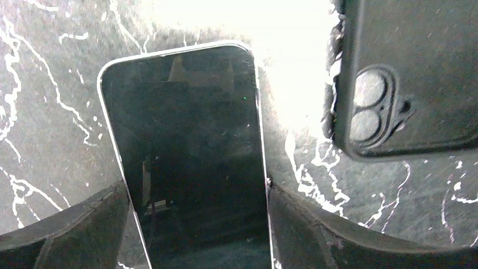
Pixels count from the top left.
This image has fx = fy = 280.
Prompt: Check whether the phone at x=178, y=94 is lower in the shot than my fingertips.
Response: No.

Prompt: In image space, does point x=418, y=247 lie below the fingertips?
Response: Yes.

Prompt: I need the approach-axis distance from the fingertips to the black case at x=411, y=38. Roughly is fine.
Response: 4 cm.

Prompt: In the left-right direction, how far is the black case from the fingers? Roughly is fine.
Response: Right: 10 cm.

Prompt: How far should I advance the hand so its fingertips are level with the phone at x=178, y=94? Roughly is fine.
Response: 2 cm.

